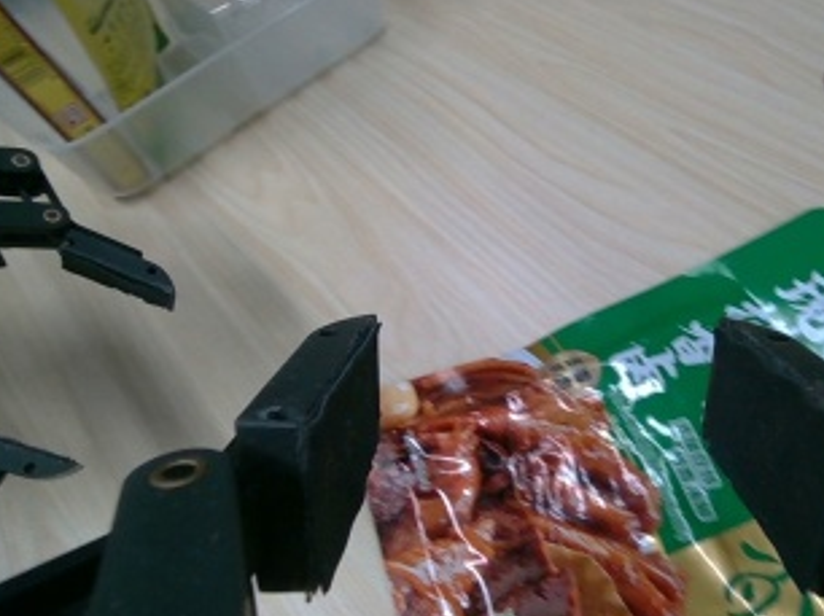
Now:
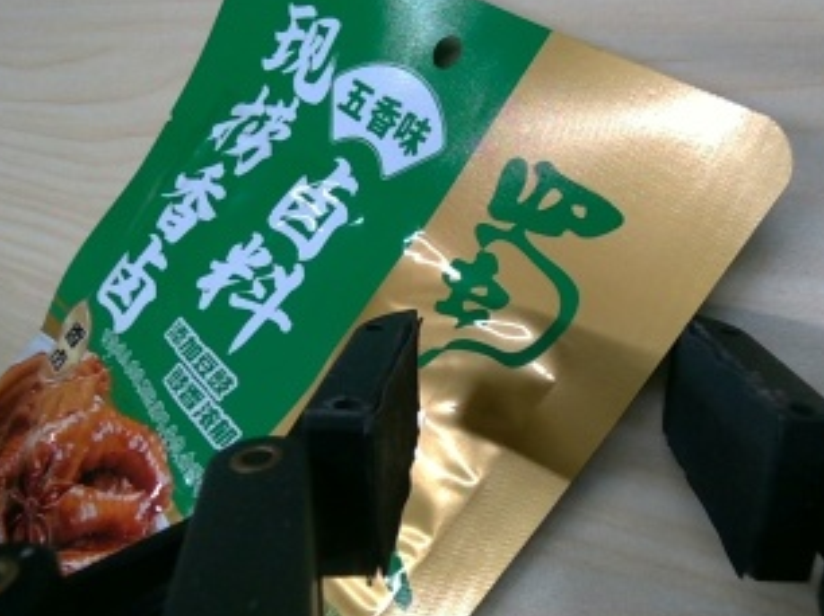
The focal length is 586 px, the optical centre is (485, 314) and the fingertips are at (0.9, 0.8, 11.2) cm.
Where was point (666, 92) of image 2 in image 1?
out of view
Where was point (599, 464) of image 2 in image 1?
out of view
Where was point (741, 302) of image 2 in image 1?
out of view
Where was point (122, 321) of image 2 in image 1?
[631, 391]
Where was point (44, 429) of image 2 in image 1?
[539, 421]
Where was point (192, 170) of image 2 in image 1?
[706, 324]
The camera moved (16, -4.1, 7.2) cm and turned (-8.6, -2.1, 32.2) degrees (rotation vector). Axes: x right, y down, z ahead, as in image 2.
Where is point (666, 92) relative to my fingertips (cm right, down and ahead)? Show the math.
Match in image 1: out of view, so can't triangulate
Depth by eye ≈ 11.4 cm
Right of the camera = (x - centre x) × depth / focal length = (666 - 485) × 11.4 / 586 = 3.5 cm
Down from the camera = (y - centre y) × depth / focal length = (92 - 314) × 11.4 / 586 = -4.3 cm
From the fingertips = (right, down, depth) - fingertips = (3.5, -4.3, 11.4) - (0.9, 0.8, 11.2) = (2.6, -5.1, 0.2) cm
If I closed now, would that point be between the fingertips? no
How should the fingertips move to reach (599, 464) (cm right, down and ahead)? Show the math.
Match in image 1: out of view, so can't triangulate
Depth by eye ≈ 11.1 cm
Right of the camera = (x - centre x) × depth / focal length = (599 - 485) × 11.1 / 586 = 2.2 cm
Down from the camera = (y - centre y) × depth / focal length = (464 - 314) × 11.1 / 586 = 2.8 cm
From the fingertips = (right, down, depth) - fingertips = (2.2, 2.8, 11.1) - (0.9, 0.8, 11.2) = (1.3, 2.0, -0.1) cm
If I closed now, would that point be between the fingertips? no
